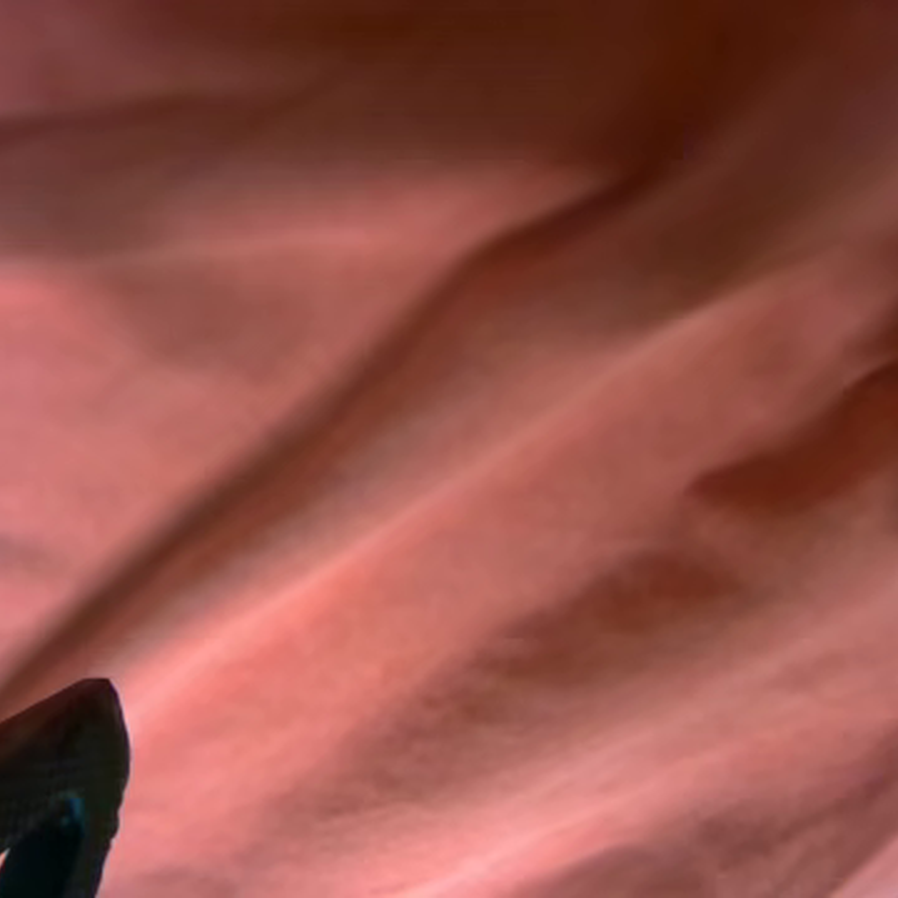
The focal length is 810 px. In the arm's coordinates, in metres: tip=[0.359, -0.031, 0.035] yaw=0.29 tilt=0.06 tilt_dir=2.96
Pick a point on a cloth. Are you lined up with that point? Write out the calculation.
Cloth: at (520, 385)
Spot straight below the gripper: (531, 542)
Gap right in the image ≈ -0.002 m
Gap up in the image ≈ 0.028 m
Image right, in the arm's axes = (cos(yaw), sin(yaw)) = (cos(0.29), sin(0.29)) = (0.958, 0.286)
Image up, in the arm's axes = (-sin(yaw), cos(yaw)) = (-0.286, 0.958)
Move = gap right × image right + gap up × image up = -0.002 × (0.958, 0.286) + 0.028 × (-0.286, 0.958) = (-0.010, 0.026) m
New position = tip + move = (0.359, -0.031) + (-0.010, 0.026) = (0.349, -0.005) m
Distance to move = √((-0.010)² + 0.026²) = 0.028 m
Lined up (within 0.02 m)? 0.028 ≥ 0.02, so no
